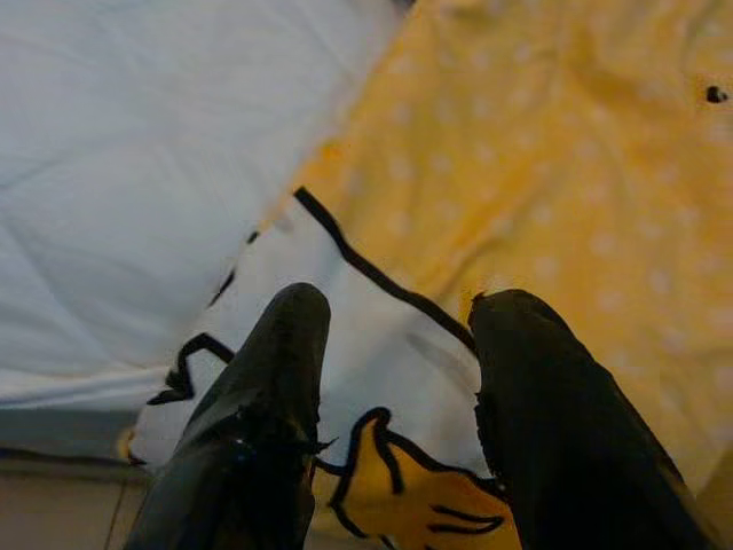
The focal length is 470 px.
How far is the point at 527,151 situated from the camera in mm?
231

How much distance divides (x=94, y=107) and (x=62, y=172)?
0.129 feet

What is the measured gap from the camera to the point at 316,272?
193 mm

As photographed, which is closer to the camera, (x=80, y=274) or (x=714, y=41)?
(x=80, y=274)

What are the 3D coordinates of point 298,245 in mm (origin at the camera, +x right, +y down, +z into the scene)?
(-28, -11, 194)

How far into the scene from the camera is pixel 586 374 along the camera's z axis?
0.07m

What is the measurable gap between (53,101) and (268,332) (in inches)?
8.82

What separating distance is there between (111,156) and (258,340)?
189 mm

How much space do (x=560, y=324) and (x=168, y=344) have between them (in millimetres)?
176

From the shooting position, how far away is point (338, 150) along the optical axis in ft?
0.68

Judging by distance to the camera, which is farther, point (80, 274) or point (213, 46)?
point (213, 46)

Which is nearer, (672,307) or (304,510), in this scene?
(304,510)

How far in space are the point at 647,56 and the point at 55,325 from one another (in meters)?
0.33

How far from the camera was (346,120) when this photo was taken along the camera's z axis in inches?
8.53

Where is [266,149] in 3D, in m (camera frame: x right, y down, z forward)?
(-0.050, -0.061, 0.232)

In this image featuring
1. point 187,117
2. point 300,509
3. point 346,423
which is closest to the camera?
point 300,509

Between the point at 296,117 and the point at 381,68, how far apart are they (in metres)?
0.05

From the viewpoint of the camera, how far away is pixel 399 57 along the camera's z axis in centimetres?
22.2

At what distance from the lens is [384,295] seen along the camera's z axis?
196 millimetres

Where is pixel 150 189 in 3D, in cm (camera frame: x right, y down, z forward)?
(-10.1, -3.9, 21.8)

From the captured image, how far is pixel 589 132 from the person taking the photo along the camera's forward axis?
24.1 centimetres

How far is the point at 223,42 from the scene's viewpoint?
261mm

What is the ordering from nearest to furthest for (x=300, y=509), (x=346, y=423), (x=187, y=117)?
1. (x=300, y=509)
2. (x=346, y=423)
3. (x=187, y=117)
